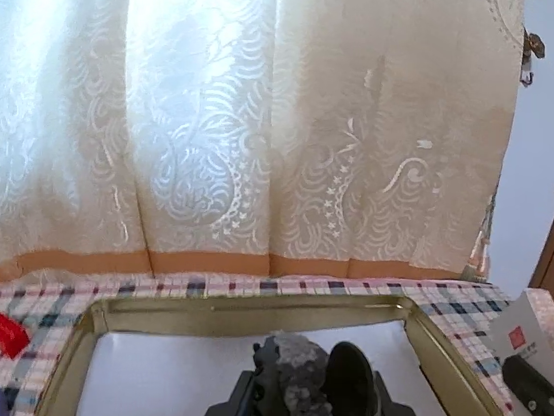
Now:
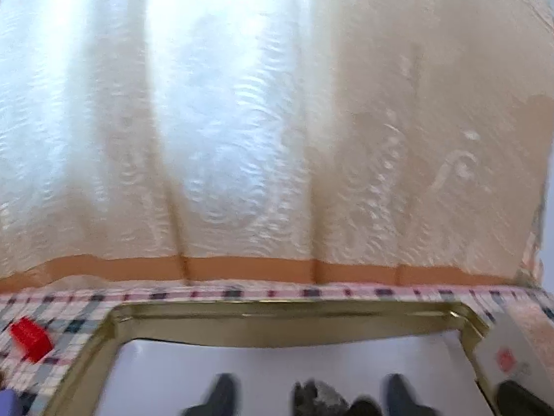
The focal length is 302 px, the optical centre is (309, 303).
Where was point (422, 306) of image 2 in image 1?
[372, 298]
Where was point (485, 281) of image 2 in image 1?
[432, 274]
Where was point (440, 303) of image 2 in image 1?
[387, 295]
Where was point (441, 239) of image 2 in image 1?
[390, 236]
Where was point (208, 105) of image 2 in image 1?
[179, 108]
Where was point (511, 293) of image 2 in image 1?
[457, 286]
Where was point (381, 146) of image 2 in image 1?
[339, 151]
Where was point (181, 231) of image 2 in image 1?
[148, 227]
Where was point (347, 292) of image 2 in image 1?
[302, 285]
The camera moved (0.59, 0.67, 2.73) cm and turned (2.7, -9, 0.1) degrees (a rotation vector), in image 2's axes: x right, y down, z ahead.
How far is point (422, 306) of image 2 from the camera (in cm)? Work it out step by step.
Same point in image 1: (372, 298)
Lens distortion: too large to triangulate
Depth by eye ≈ 23.6 cm
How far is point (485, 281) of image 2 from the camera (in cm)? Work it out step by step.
Same point in image 1: (432, 274)
Lens distortion: too large to triangulate
Depth by eye ≈ 36.5 cm
